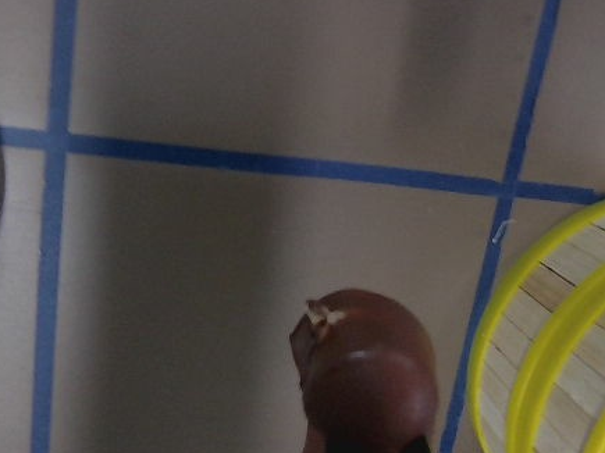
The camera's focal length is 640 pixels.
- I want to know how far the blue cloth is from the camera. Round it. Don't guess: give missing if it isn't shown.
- missing
- is there a brown bun here
Return a boolean.
- True
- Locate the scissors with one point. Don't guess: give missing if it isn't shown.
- missing
